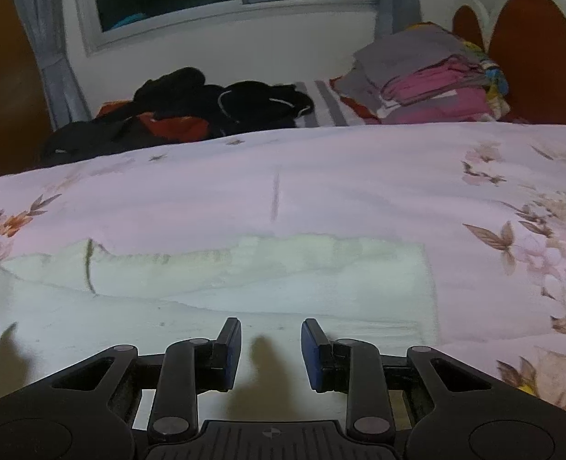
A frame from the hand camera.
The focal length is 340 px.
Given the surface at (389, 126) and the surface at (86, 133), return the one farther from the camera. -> The surface at (86, 133)
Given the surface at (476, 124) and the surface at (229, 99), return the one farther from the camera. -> The surface at (229, 99)
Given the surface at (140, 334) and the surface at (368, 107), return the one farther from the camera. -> The surface at (368, 107)
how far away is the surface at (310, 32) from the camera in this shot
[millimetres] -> 1579 mm
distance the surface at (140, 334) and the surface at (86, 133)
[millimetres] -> 1056 mm
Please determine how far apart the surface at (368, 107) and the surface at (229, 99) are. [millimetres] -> 531 mm
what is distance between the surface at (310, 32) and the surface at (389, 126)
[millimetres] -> 1464 mm
